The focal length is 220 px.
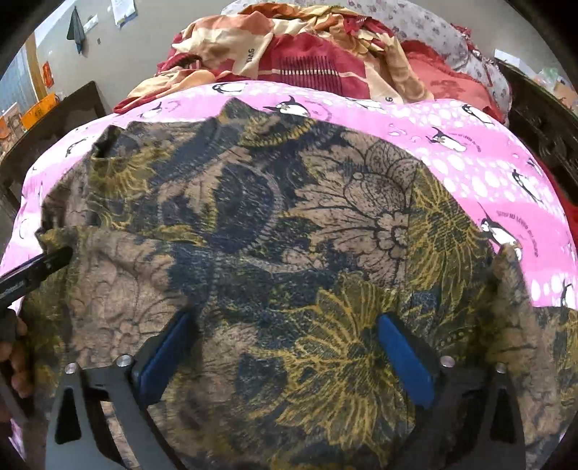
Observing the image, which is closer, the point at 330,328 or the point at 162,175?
the point at 330,328

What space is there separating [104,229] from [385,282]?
19.0 cm

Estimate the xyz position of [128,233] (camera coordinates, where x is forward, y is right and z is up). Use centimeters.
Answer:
(12.0, -10.4, 1.1)

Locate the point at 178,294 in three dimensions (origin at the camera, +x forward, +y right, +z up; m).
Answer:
(0.104, -0.055, -0.023)

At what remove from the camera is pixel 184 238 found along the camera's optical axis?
11.3cm

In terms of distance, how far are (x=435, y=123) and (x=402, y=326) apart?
0.895ft

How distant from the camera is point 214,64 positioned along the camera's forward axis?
35.8 cm

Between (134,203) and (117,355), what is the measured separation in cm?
10.1

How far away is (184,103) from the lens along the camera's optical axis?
223 mm

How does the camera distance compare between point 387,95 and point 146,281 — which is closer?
point 146,281

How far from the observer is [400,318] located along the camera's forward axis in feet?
0.316

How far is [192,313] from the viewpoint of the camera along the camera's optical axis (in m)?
0.100

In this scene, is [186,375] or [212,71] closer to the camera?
[186,375]

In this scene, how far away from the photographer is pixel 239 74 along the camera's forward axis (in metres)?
0.391

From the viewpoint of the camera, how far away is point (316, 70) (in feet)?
1.288

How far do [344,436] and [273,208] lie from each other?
120 millimetres

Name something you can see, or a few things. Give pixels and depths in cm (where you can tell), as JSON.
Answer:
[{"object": "brown floral garment", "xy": [289, 235], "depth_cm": 10.8}, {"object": "pink penguin bedspread", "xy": [469, 144]}]

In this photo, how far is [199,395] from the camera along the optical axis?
0.087 meters
